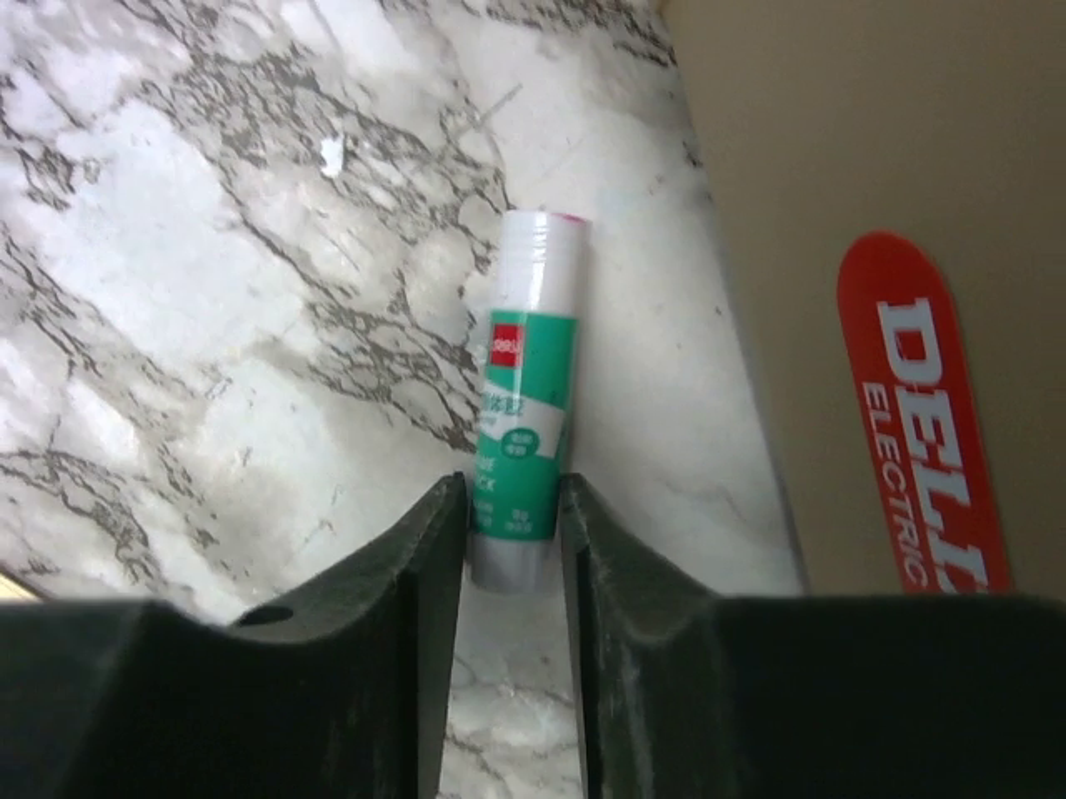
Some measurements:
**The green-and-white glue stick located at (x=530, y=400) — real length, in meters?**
0.084 m

